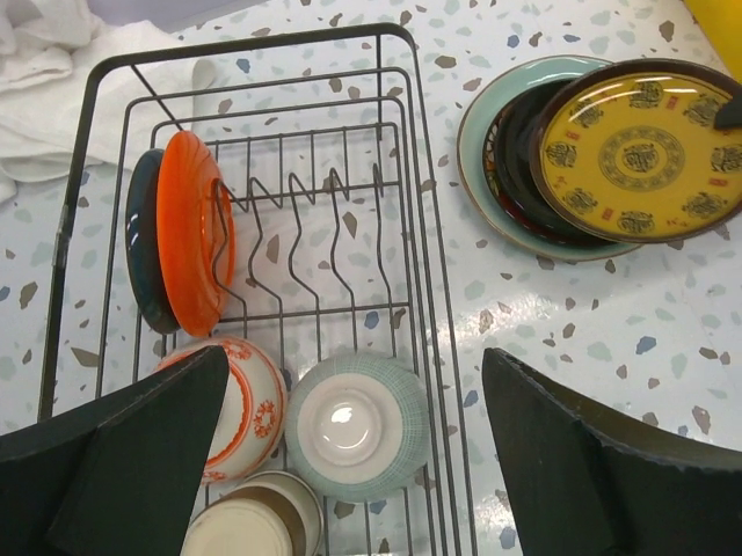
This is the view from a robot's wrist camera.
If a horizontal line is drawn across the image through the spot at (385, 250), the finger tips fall below it.
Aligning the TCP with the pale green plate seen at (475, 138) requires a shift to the right.
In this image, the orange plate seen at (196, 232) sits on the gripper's left.
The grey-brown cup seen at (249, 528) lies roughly 16.9 cm from the fingertips.
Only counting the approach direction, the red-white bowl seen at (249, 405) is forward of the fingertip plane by 6.5 cm.
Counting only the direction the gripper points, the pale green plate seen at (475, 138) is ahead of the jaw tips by 28.0 cm.
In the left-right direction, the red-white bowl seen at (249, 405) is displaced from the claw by 8.1 cm to the left.
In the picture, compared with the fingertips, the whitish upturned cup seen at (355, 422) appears lower.
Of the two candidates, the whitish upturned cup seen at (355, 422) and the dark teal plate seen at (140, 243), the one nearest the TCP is the whitish upturned cup.
